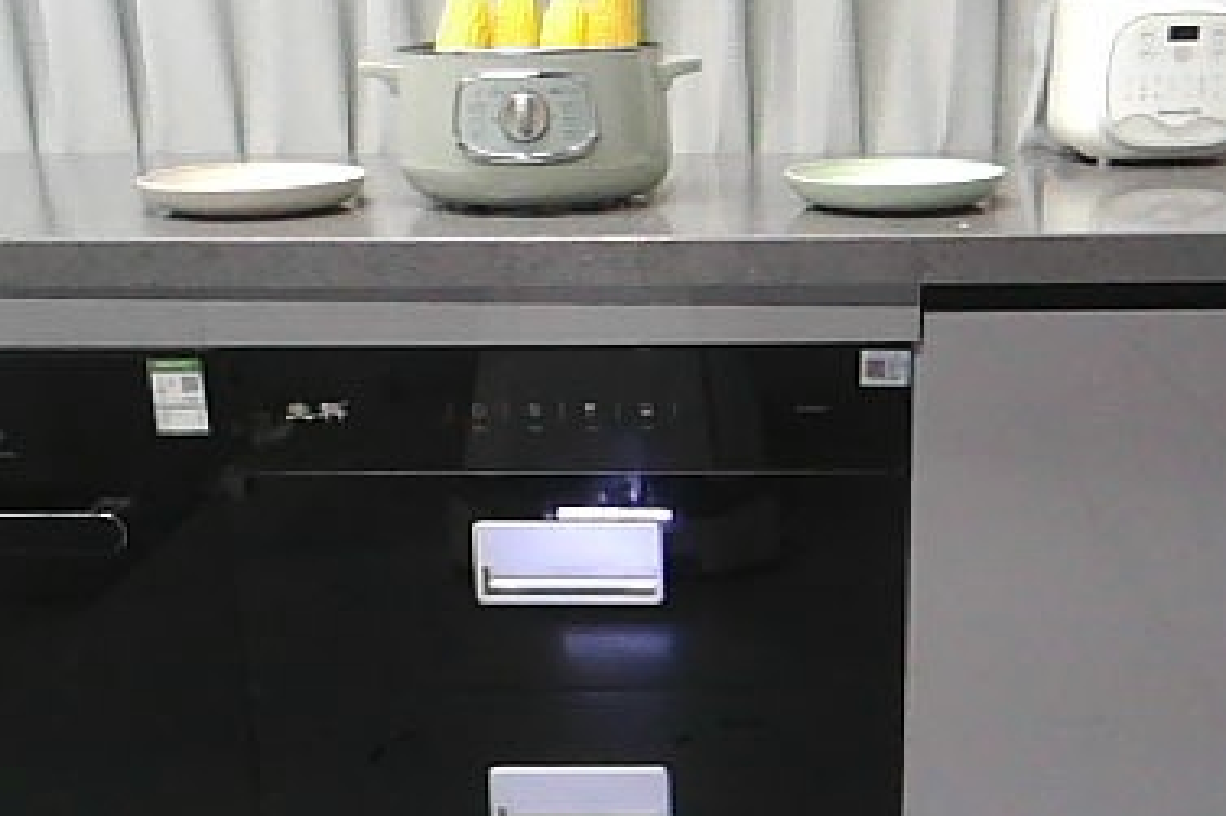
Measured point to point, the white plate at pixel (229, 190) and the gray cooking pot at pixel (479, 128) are 217 mm apart.
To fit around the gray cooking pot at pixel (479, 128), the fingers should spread 127 mm.
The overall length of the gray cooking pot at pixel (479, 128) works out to 237 mm.
